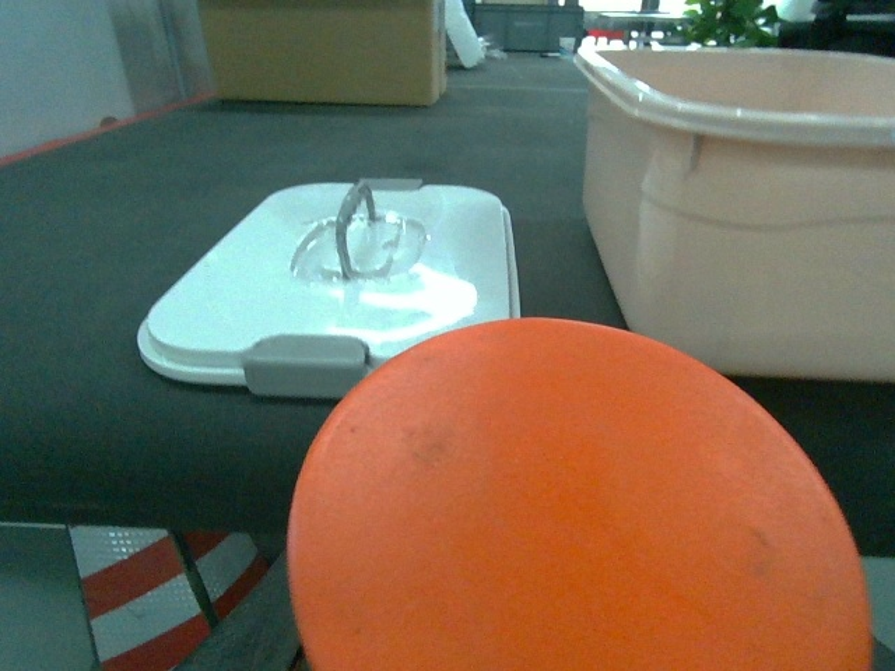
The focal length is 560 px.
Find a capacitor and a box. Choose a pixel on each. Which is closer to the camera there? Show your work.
Capacitor: at (574, 502), depth ≈ 6.5 cm
Box: at (741, 211), depth ≈ 24.6 cm
Depths: 6.5 < 24.6
Closer to the camera: capacitor
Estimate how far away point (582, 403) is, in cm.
7.5
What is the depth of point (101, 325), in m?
0.372
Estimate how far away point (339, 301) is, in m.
0.378
